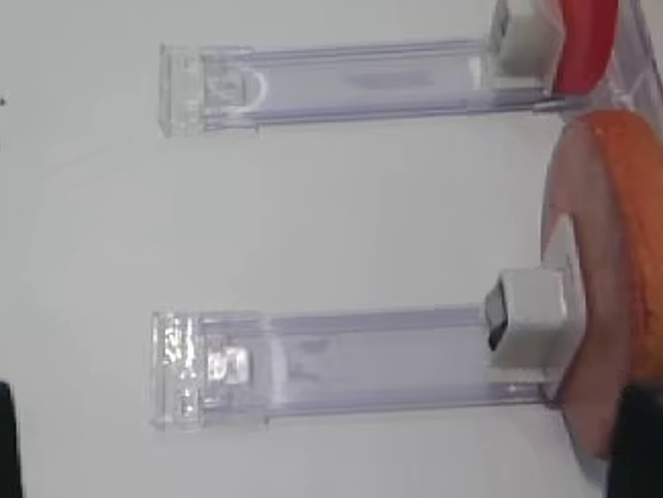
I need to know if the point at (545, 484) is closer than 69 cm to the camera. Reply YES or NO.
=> YES
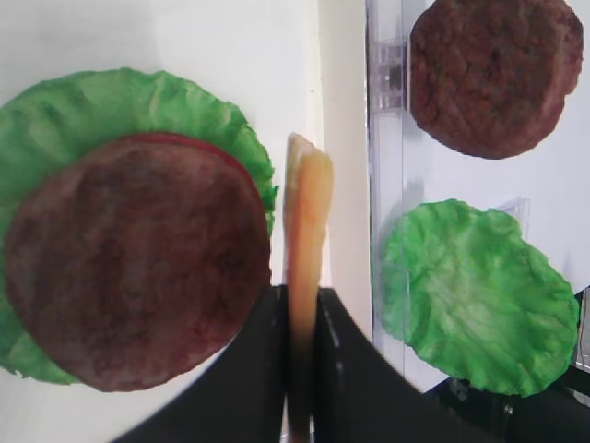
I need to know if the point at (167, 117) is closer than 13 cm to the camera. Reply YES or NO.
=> NO
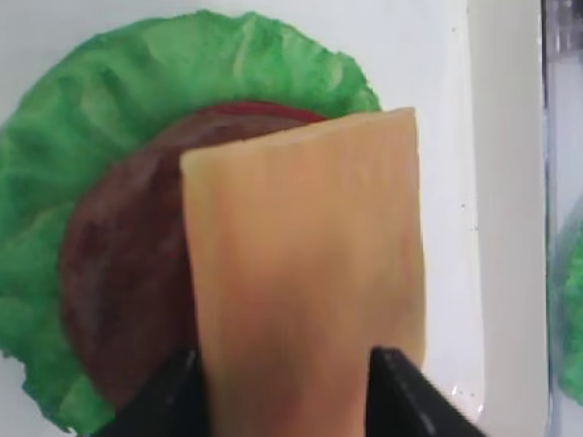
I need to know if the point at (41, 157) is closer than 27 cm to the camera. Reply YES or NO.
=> YES
